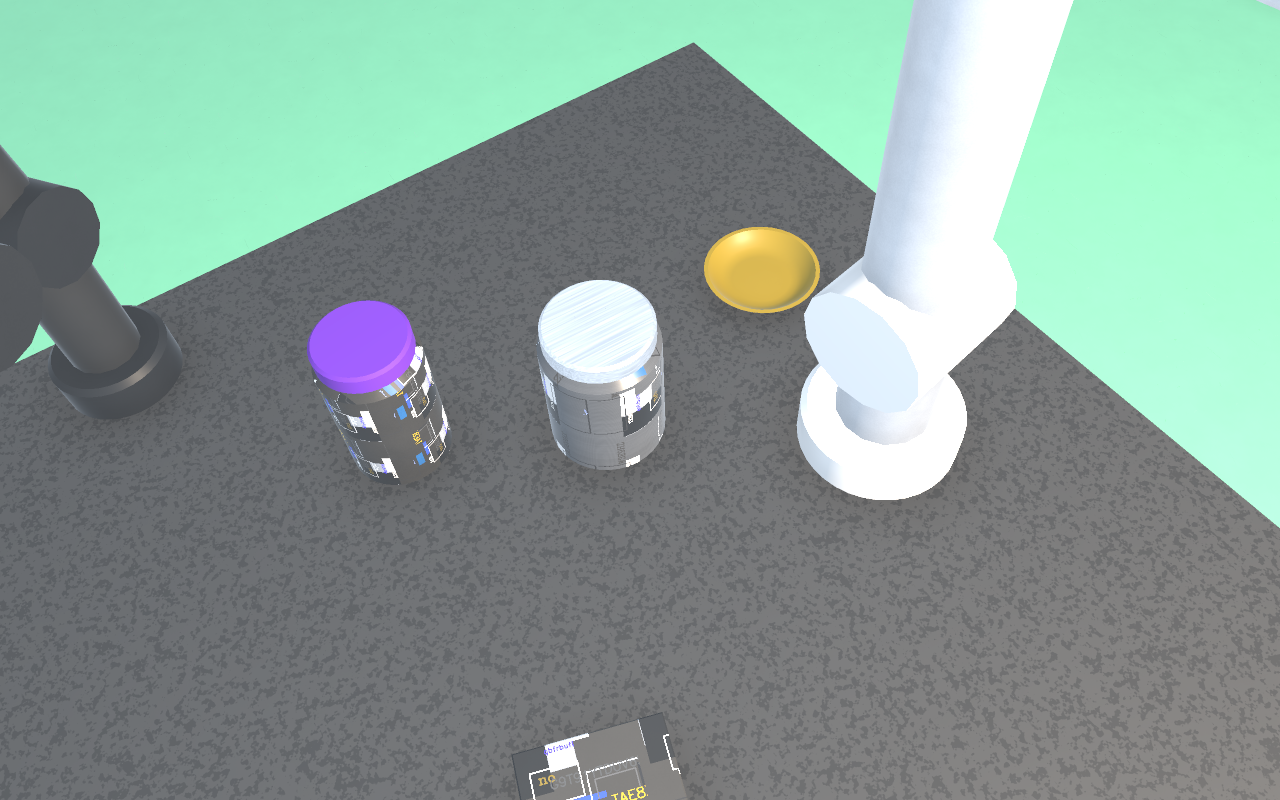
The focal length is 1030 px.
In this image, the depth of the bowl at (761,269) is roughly 77.6 cm.
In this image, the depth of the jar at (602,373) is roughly 59.7 cm.
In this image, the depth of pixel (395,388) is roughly 60.6 cm.
